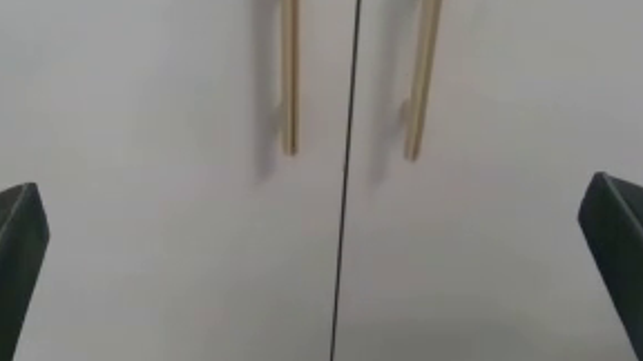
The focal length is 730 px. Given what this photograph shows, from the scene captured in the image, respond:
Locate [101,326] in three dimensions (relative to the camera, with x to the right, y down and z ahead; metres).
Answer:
(-0.200, 0.132, 0.635)

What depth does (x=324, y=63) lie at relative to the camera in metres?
0.465

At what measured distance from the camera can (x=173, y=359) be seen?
665 mm

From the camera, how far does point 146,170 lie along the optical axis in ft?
1.711

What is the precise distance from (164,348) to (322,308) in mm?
158

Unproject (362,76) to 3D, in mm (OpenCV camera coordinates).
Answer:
(25, -66, 471)

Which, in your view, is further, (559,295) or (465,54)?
(559,295)

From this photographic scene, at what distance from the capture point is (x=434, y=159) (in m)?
0.517

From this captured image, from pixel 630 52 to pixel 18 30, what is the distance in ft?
1.244

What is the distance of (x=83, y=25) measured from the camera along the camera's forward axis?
445mm

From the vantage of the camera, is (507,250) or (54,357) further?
(54,357)

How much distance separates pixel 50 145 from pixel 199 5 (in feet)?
0.526

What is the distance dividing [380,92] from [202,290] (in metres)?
0.240

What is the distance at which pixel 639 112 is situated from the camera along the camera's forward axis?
493mm

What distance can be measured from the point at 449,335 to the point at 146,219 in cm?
28.7

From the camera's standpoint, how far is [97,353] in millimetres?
660

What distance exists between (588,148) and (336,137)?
173 mm

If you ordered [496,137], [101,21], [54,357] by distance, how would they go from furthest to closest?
[54,357] → [496,137] → [101,21]

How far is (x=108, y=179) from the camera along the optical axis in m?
0.526

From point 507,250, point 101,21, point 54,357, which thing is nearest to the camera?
point 101,21

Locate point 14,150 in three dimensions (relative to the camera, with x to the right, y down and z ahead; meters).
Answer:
(-0.222, -0.022, 0.509)

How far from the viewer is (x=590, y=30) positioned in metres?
0.453

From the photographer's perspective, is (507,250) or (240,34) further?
(507,250)
